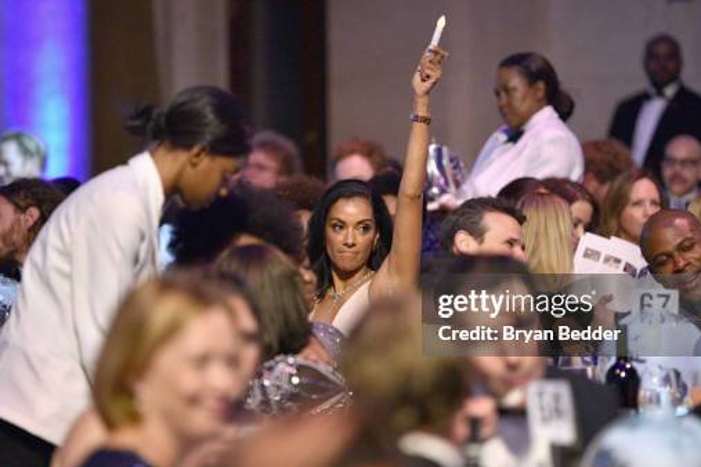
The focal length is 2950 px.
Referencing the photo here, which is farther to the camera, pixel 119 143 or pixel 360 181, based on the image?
pixel 119 143

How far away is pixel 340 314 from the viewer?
11177 millimetres

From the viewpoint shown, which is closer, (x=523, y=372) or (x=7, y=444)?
(x=523, y=372)

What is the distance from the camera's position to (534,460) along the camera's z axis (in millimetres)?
6288

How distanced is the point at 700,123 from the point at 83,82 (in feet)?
13.5

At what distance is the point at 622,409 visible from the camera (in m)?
7.67

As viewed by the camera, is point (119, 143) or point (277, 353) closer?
point (277, 353)

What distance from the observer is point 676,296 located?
9.56m

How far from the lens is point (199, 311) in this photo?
6303 mm

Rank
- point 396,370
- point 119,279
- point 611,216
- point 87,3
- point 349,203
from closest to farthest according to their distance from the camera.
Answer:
point 396,370 < point 119,279 < point 349,203 < point 611,216 < point 87,3

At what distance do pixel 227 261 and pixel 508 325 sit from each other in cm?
178

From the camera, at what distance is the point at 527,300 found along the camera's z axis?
7265 millimetres

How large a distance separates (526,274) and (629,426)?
125cm

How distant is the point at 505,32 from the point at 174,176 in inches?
501

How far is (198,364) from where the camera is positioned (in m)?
6.28

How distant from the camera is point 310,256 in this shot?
11956 millimetres

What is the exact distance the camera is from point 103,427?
21.1 ft

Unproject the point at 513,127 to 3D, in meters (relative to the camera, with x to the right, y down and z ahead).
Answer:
(0.84, -0.54, 15.13)

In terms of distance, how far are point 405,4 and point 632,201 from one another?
7.70 meters

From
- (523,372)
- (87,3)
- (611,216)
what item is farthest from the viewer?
(87,3)

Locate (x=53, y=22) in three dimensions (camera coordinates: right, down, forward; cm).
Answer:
(-196, -139, 1944)

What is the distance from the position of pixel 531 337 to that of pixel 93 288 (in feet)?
5.68

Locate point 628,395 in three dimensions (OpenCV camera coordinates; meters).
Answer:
(0.79, 0.46, 8.41)
